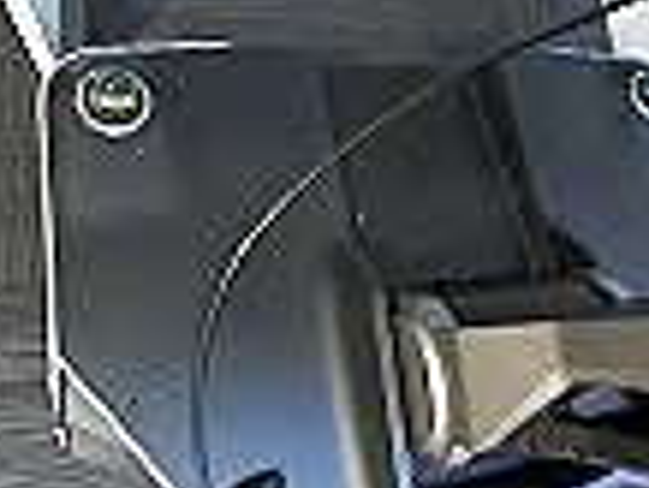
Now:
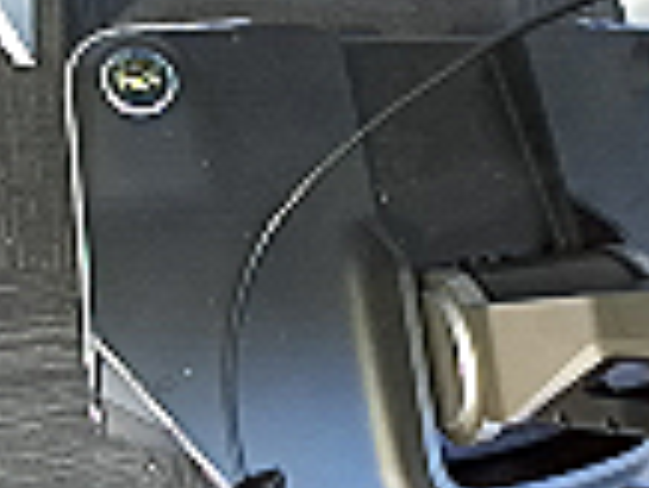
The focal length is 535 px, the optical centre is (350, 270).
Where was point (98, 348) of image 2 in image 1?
[62, 371]
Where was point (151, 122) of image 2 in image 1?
[125, 141]
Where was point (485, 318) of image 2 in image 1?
[455, 343]
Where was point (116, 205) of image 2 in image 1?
[86, 224]
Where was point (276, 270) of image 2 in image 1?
[247, 293]
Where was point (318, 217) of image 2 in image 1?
[291, 240]
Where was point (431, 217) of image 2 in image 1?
[406, 240]
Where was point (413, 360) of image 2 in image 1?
[383, 384]
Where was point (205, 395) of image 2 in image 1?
[175, 420]
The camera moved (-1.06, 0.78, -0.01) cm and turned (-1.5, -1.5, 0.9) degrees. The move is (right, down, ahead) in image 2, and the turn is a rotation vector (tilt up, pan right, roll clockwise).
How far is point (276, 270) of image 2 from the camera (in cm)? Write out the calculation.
In image 1: (247, 293)
Lens distortion: small
Corrected for the turn = (247, 293) rotated by (1.5, 1.5, -0.9) degrees = (262, 280)
Shift in x = 262 - 276 = -14 px
Pixels from centre = 262 - 350 = -88 px
Depth = (focal length · move right - pixels from centre · move ahead) / shift = (535 · (-1.06) - (-88) · (-0.01)) / (-14) = (-567.1 - 0.88) / (-14) = -567.98 / (-14) = 40.6 cm
